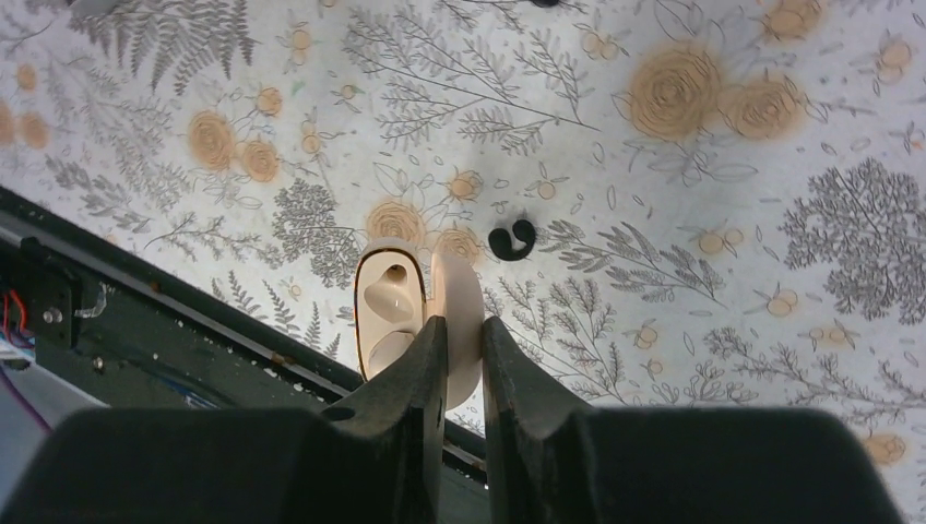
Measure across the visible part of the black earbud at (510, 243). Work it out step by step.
Real size ≈ 2.6 cm
Edges: (492, 250), (535, 234)
Size in pixels = sqrt((535 - 492)^2 + (250 - 234)^2) = 46 px
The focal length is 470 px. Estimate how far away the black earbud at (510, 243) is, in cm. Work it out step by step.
Distance = focal length * real size / size in pixels = 470 * 2.6 / 46 = 26.6 cm
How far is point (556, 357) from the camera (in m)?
0.286
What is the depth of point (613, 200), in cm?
25.2
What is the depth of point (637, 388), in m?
0.275
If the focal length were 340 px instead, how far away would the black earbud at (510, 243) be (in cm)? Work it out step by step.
Distance = focal length * real size / size in pixels = 340 * 2.6 / 46 = 19.2 cm
